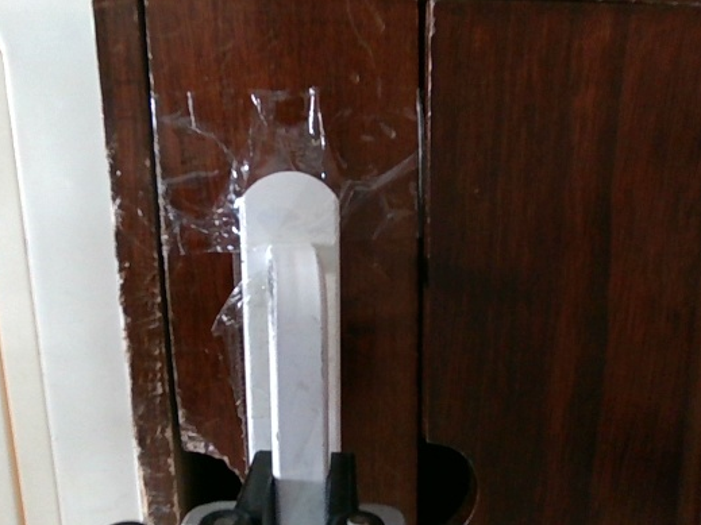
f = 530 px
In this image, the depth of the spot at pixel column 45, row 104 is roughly 153 millimeters.
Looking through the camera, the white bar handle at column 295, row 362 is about 129 millimeters away.
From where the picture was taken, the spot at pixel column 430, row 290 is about 167 millimeters away.
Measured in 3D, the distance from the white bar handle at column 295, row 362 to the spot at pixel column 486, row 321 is 73 millimeters.
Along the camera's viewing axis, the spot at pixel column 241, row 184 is 154 millimeters out.
